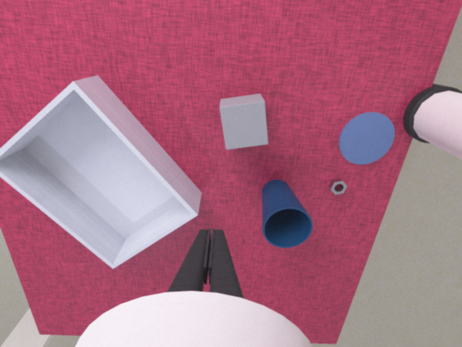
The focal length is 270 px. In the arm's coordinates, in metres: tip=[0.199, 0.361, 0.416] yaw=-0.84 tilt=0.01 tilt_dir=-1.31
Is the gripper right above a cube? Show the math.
Cube: pixel (244, 121)
Spot straight below the gripper: (222, 111)
Error right in the image ~ 0.032 m
Error up in the image ~ 0.000 m
Image right, in the arm's axes = (cos(yaw), sin(yaw)) = (cos(-0.84), sin(-0.84)) = (0.667, -0.745)
Image up, in the arm's axes = (-sin(yaw), cos(yaw)) = (0.745, 0.667)
Move = error right * image right + error up * image up = 0.032 * (0.667, -0.745) + 0.000 * (0.745, 0.667) = (0.021, -0.024) m
Target = tip + move = (0.199, 0.361) + (0.021, -0.024) = (0.220, 0.337) m
Distance to move = sqrt(0.021**2 + (-0.024)**2) = 0.032 m
Lined up (within 0.02 m)? 0.032 >= 0.02, so no
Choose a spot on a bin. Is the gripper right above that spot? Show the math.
Bin: pixel (99, 173)
Spot straight below the gripper: (222, 111)
Error right in the image ~ -0.220 m
Error up in the image ~ -0.110 m
Image right, in the arm's axes = (cos(yaw), sin(yaw)) = (cos(-0.84), sin(-0.84)) = (0.667, -0.745)
Image up, in the arm's axes = (-sin(yaw), cos(yaw)) = (0.745, 0.667)
Move = error right * image right + error up * image up = -0.220 * (0.667, -0.745) + (-0.110) * (0.745, 0.667) = (-0.229, 0.091) m
Target = tip + move = (0.199, 0.361) + (-0.229, 0.091) = (-0.030, 0.452) m
Distance to move = sqrt((-0.229)**2 + 0.091**2) = 0.246 m
Lined up (within 0.02 m)? 0.246 >= 0.02, so no
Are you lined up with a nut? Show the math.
Nut: pixel (340, 188)
Spot straight below the gripper: (222, 111)
Error right in the image ~ 0.217 m
Error up in the image ~ -0.139 m
Image right, in the arm's axes = (cos(yaw), sin(yaw)) = (cos(-0.84), sin(-0.84)) = (0.667, -0.745)
Image up, in the arm's axes = (-sin(yaw), cos(yaw)) = (0.745, 0.667)
Move = error right * image right + error up * image up = 0.217 * (0.667, -0.745) + (-0.139) * (0.745, 0.667) = (0.041, -0.254) m
Target = tip + move = (0.199, 0.361) + (0.041, -0.254) = (0.240, 0.107) m
Distance to move = sqrt(0.041**2 + (-0.254)**2) = 0.257 m
Lined up (within 0.02 m)? 0.257 >= 0.02, so no
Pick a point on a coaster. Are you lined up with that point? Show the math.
Coaster: pixel (366, 138)
Spot straight below the gripper: (222, 111)
Error right in the image ~ 0.244 m
Error up in the image ~ -0.044 m
Image right, in the arm's axes = (cos(yaw), sin(yaw)) = (cos(-0.84), sin(-0.84)) = (0.667, -0.745)
Image up, in the arm's axes = (-sin(yaw), cos(yaw)) = (0.745, 0.667)
Move = error right * image right + error up * image up = 0.244 * (0.667, -0.745) + (-0.044) * (0.745, 0.667) = (0.130, -0.211) m
Target = tip + move = (0.199, 0.361) + (0.130, -0.211) = (0.329, 0.150) m
Distance to move = sqrt(0.130**2 + (-0.211)**2) = 0.248 m
Lined up (within 0.02 m)? 0.248 >= 0.02, so no
